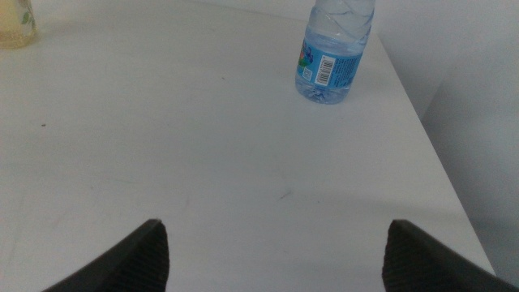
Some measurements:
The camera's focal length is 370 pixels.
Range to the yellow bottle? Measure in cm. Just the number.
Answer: 39.1
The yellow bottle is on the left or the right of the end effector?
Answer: left
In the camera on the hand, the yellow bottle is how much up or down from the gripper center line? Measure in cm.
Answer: up 6.9
